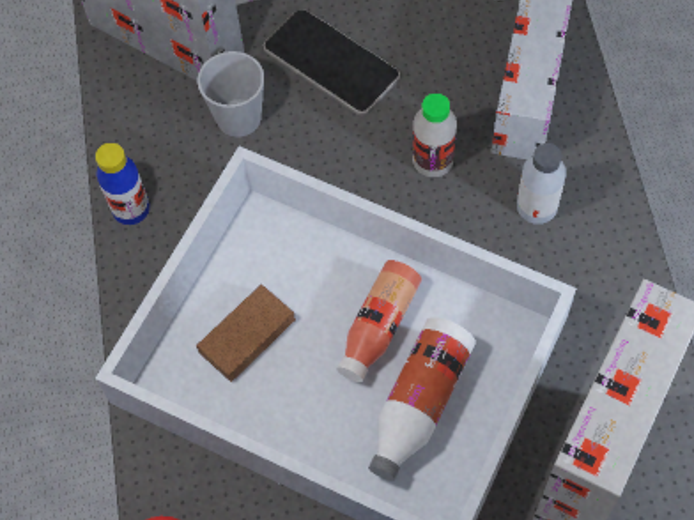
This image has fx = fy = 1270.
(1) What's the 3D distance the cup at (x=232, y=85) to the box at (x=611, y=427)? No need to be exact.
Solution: About 2 feet apart.
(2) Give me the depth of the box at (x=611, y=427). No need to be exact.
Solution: Roughly 3 feet.
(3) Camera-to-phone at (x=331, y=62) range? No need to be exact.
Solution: Maybe 5 feet.
